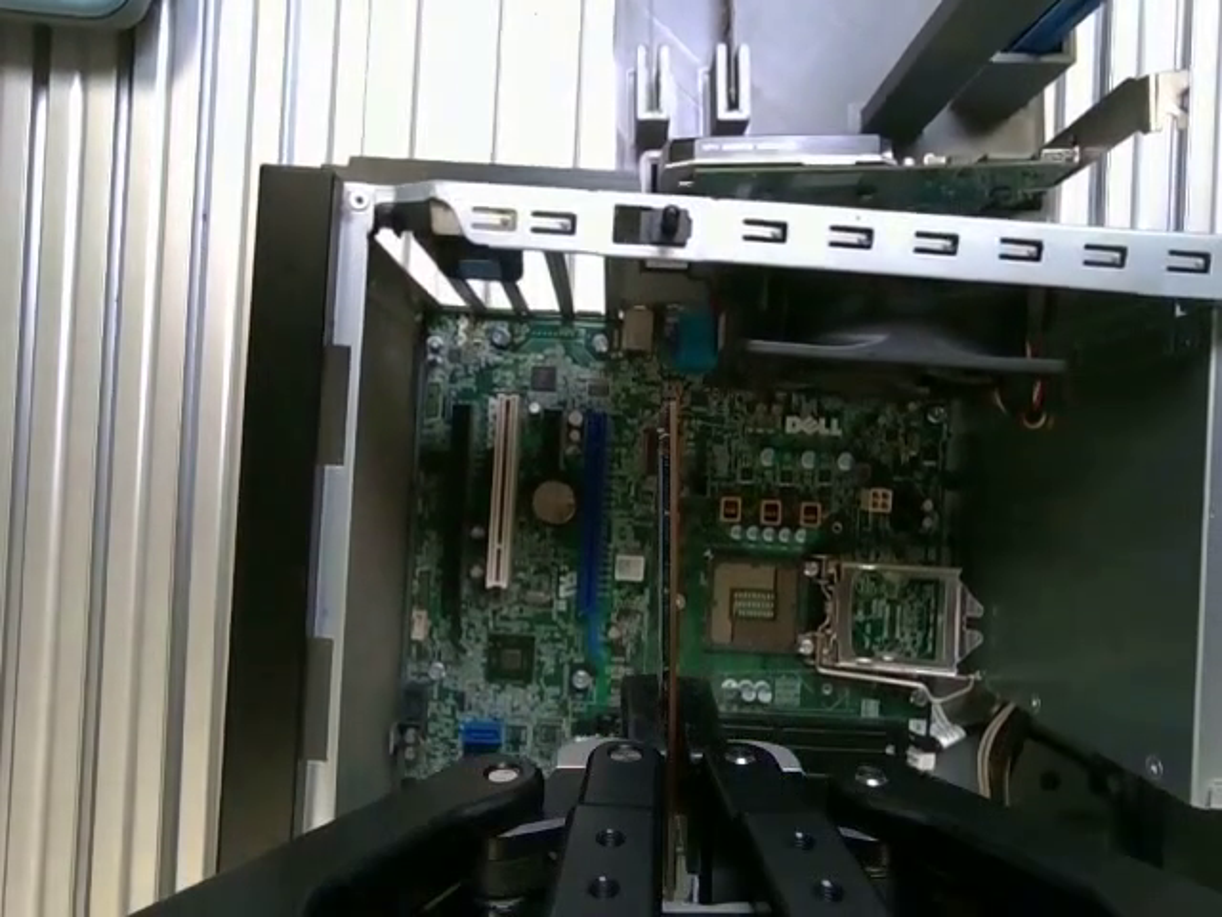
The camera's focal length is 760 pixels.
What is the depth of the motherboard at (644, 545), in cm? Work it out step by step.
Physical size ~ 24.7 cm
Endpoints: (413, 541), (949, 551)
Apparent size = sqrt((949 - 413)**2 + (551 - 541)**2) = 536 px
Depth = focal length * physical size / apparent size = 760 * 24.7 / 536 = 35.0 cm
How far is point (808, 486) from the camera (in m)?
0.35
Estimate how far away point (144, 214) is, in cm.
36.0
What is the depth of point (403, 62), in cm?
36.0
